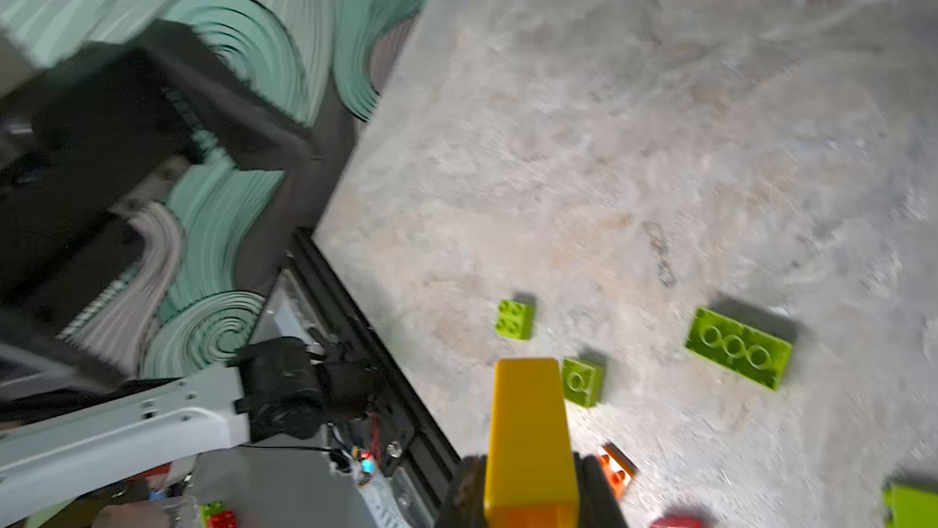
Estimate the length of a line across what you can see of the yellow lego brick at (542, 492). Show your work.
Physical size ≈ 1.5 cm
Opposite edges: (485, 492), (578, 492)
Apparent size = 578 − 485 = 93 px
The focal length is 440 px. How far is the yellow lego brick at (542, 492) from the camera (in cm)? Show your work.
Depth = focal length × physical size / apparent size = 440 × 1.5 / 93 = 7.1 cm
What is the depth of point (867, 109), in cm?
30.4
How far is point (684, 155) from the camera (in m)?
0.372
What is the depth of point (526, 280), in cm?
44.2
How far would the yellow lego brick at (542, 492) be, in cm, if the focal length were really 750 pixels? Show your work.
Depth = focal length × physical size / apparent size = 750 × 1.5 / 93 = 12.1 cm
